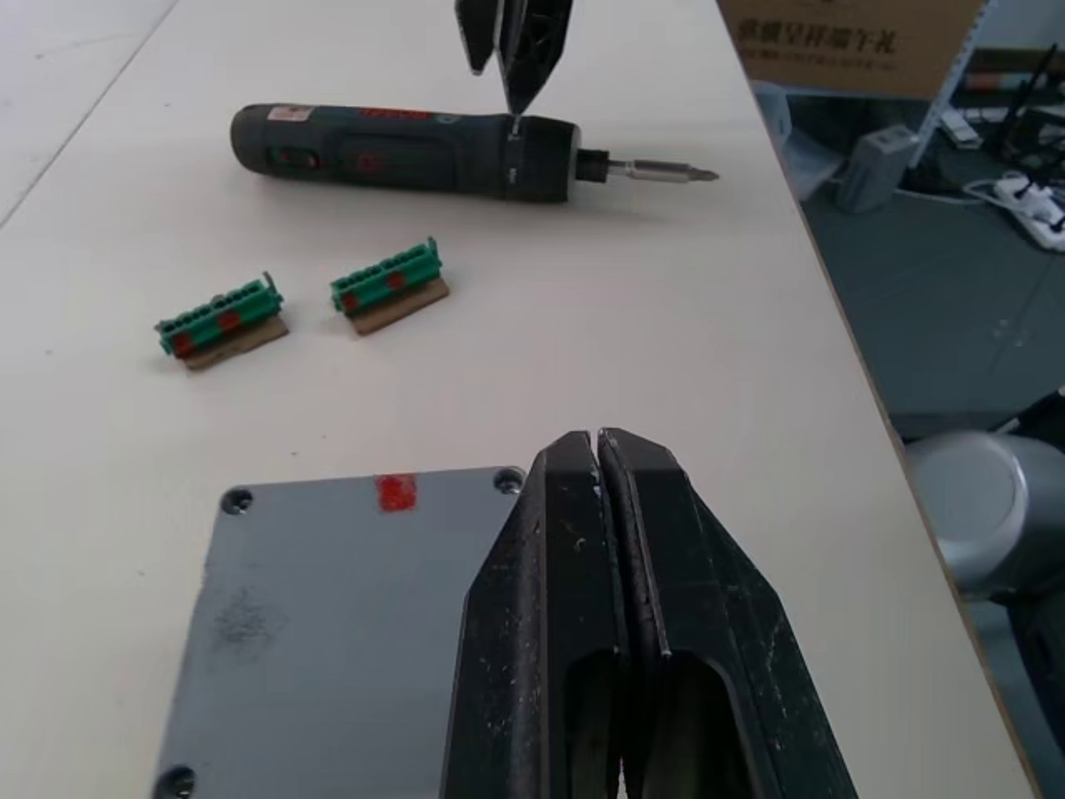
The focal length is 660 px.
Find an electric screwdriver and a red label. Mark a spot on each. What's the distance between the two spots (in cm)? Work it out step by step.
Electric screwdriver: at (530, 158), depth ≈ 28.4 cm
Red label: at (368, 112), depth ≈ 30.0 cm
Difference across the image ≈ 7.9 cm
Depth difference = 30.0 - 28.4 = 1.6 cm
Total distance = sqrt(difference across the image^2 + depth difference^2) = sqrt(7.9^2 + 1.6^2) = 8.1 cm
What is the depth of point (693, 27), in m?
0.422
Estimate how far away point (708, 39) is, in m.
0.413
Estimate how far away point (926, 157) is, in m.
1.418
